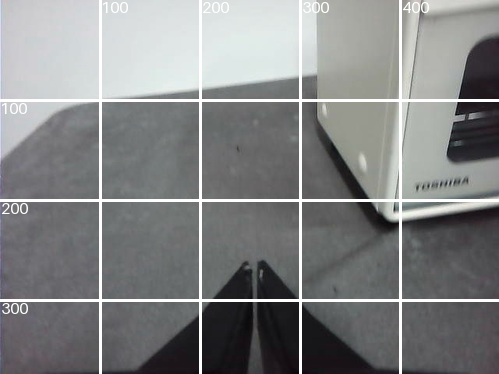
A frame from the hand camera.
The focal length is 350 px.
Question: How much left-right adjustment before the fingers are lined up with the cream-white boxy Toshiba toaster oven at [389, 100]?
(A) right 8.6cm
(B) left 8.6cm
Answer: (A)

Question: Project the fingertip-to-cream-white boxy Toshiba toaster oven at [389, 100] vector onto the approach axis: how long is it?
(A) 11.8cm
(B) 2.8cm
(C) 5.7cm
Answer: (A)

